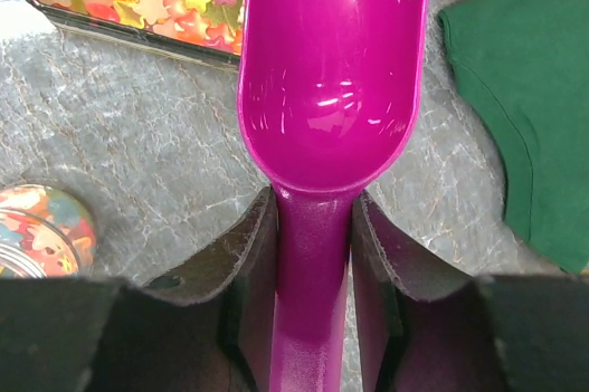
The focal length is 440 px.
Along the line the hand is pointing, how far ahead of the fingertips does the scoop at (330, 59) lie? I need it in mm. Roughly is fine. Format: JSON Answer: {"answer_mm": 41}
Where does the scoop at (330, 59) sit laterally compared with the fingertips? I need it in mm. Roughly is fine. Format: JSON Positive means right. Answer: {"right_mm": 5}
